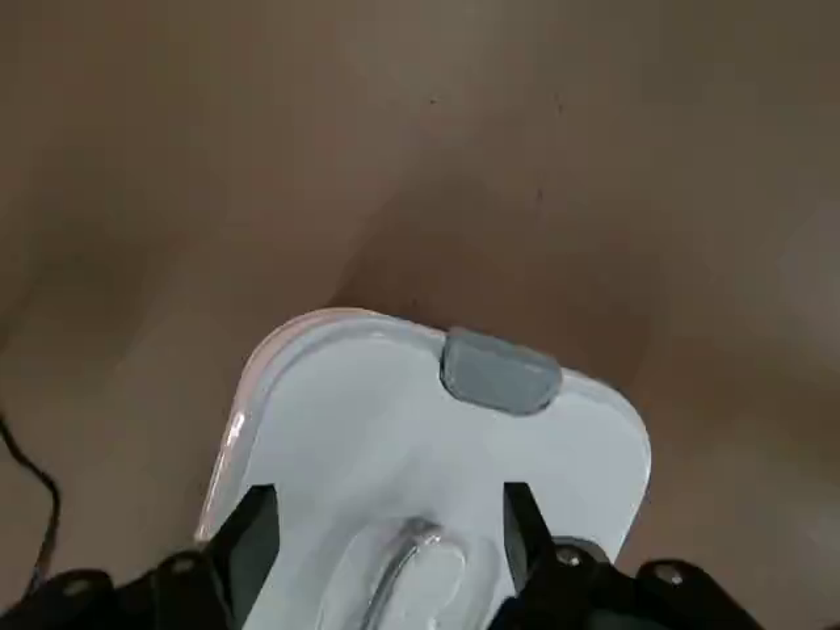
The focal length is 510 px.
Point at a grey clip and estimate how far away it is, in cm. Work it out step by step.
Location: (491, 373)
Endpoints: (442, 358), (556, 391)
Apparent size = sqrt((556 - 442)**2 + (391 - 358)**2) = 119 px
Actual size ~ 6.6 cm
Depth = focal length * actual size / apparent size = 510 * 6.6 / 119 = 28.3 cm
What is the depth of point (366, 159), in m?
0.393
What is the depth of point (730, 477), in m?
0.485
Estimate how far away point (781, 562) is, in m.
0.512
